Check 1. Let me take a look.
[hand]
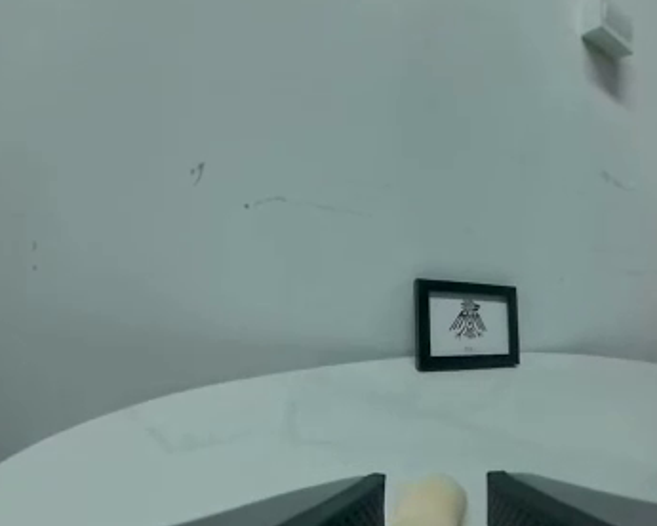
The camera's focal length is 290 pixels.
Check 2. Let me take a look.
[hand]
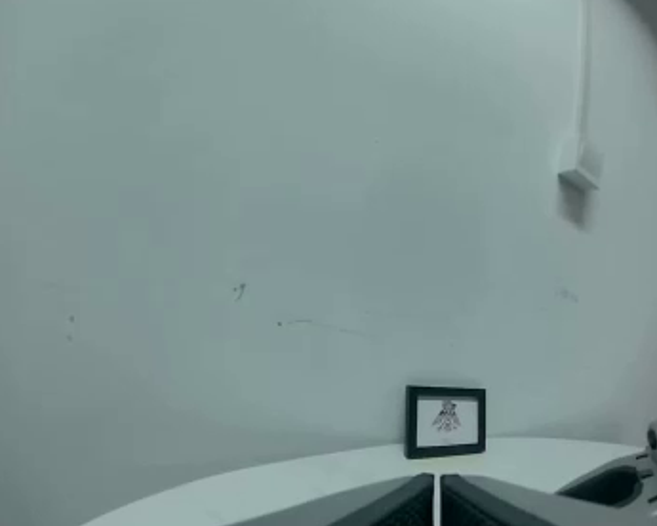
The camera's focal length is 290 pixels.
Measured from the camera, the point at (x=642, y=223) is 0.479 metres away.
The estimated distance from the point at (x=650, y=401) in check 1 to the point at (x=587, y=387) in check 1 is 0.102 metres.
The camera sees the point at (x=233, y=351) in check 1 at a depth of 0.349 metres.
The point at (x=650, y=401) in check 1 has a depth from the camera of 0.191 metres.
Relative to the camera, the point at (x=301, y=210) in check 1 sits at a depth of 0.341 metres.
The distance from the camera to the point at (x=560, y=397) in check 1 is 0.233 metres.
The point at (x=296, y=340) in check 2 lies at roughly 0.395 metres from the camera.
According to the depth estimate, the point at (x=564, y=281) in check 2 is 0.445 metres from the camera.
